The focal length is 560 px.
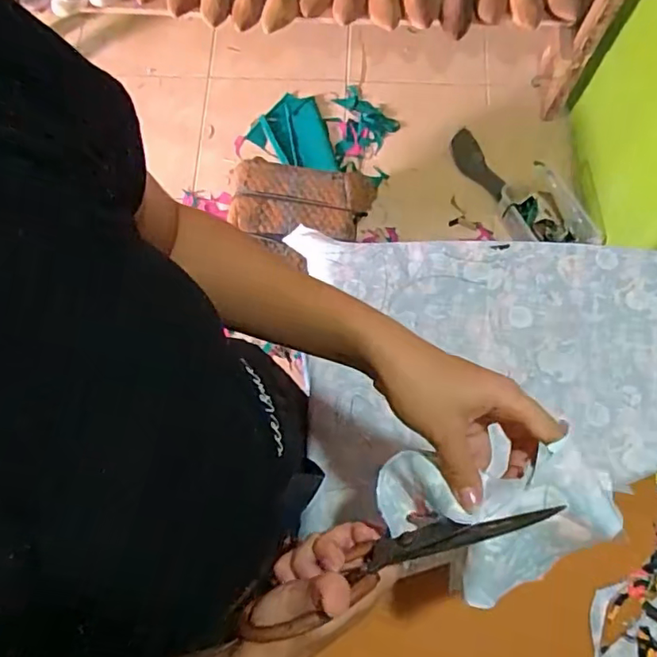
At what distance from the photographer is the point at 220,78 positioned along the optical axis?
65.46 inches

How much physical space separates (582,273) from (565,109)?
43.94 inches

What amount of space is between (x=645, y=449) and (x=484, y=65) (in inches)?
56.39

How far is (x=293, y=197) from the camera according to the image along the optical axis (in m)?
1.211

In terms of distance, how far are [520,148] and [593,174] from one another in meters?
0.204

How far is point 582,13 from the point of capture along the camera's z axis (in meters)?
1.355

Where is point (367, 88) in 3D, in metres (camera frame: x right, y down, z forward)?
(0.115, -0.705, 1.639)

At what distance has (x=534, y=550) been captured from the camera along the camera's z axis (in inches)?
13.89

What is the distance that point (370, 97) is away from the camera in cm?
162.9

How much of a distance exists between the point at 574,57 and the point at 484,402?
1333 mm

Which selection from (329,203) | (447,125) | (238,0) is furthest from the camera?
(447,125)

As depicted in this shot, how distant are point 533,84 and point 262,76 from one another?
2.606 ft

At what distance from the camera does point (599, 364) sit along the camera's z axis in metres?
0.625

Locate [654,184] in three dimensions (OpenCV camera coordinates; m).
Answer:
(0.772, -0.341, 1.322)

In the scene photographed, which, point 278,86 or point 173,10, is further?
point 278,86

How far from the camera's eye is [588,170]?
4.851 ft

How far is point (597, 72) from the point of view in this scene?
54.29 inches

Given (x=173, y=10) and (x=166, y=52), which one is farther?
(x=166, y=52)

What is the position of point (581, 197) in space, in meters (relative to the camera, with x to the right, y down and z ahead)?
(0.659, -0.342, 1.455)

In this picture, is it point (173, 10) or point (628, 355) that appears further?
point (173, 10)

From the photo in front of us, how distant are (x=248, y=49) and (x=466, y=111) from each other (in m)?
0.674

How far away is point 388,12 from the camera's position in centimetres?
139.3

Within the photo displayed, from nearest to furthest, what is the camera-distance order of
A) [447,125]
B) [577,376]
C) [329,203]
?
[577,376], [329,203], [447,125]
